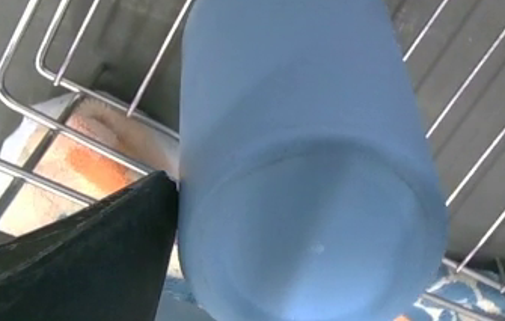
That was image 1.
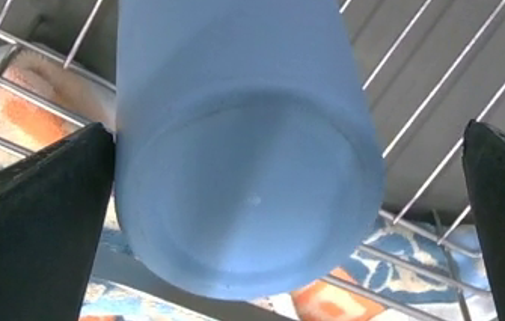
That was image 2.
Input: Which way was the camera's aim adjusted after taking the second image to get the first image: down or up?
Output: Up.
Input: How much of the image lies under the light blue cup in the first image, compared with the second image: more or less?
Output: Less.
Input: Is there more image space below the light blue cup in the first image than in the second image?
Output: No.
